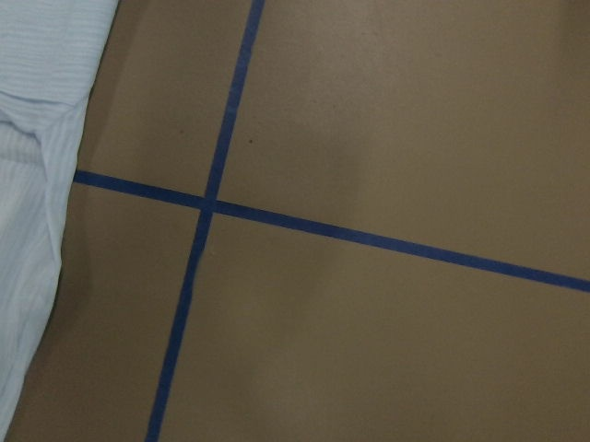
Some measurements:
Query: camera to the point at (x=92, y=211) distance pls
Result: Roughly 32.7 cm from the viewpoint.
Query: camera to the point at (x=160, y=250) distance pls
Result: Roughly 33.1 cm from the viewpoint.
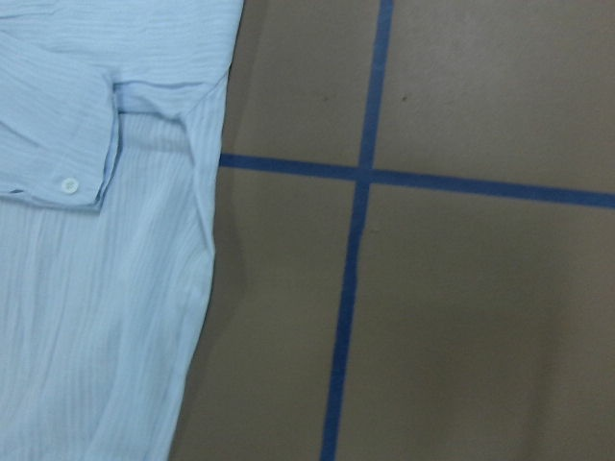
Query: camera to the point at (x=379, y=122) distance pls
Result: Roughly 30.7 cm from the viewpoint.
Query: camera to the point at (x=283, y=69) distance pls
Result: Roughly 32.2 cm from the viewpoint.
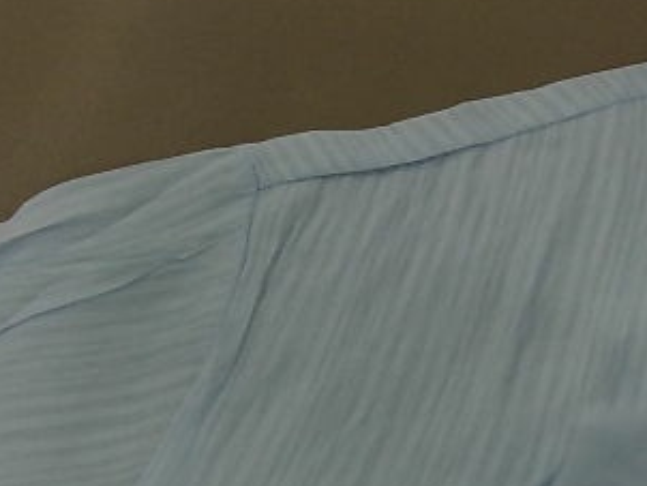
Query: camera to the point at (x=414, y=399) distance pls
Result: Roughly 26.6 cm from the viewpoint.
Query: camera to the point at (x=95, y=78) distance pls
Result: Roughly 32.9 cm from the viewpoint.
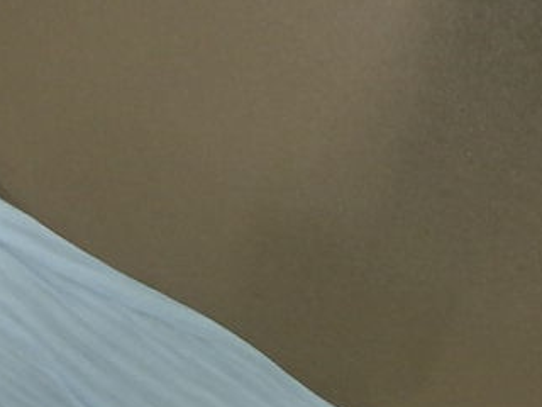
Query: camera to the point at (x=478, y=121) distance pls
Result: Roughly 21.1 cm from the viewpoint.
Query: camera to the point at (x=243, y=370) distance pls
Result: Roughly 21.3 cm from the viewpoint.
